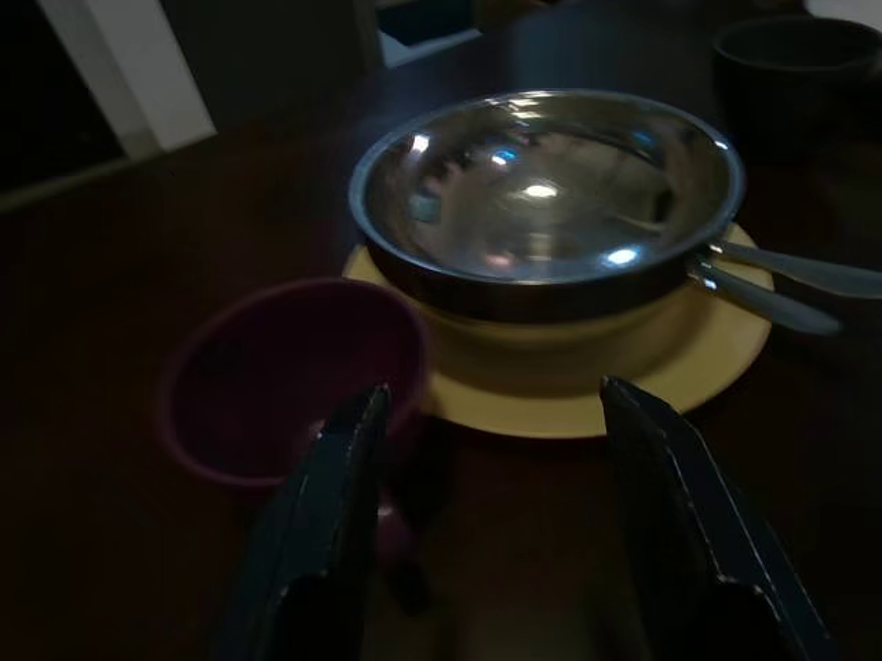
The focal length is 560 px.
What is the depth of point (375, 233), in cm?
24.2
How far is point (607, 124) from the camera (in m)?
0.286
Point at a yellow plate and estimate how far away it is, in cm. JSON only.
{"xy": [684, 354], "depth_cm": 24.7}
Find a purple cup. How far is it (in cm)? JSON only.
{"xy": [243, 384], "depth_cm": 22.5}
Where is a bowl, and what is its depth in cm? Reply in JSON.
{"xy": [546, 205], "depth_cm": 29.5}
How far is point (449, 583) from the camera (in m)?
0.200
